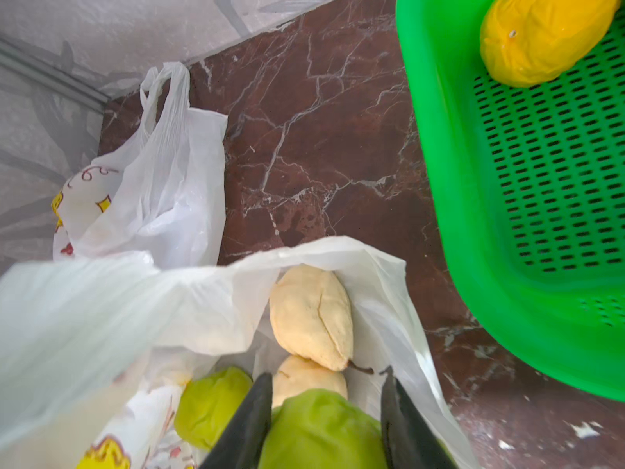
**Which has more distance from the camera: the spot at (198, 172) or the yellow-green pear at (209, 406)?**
the spot at (198, 172)

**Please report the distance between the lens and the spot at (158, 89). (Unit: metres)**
0.420 m

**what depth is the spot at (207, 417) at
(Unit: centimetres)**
23.4 cm

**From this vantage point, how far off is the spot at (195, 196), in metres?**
0.326 m

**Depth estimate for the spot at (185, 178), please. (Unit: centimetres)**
33.9 cm

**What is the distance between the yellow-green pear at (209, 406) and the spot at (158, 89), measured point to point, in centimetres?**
42.2 cm

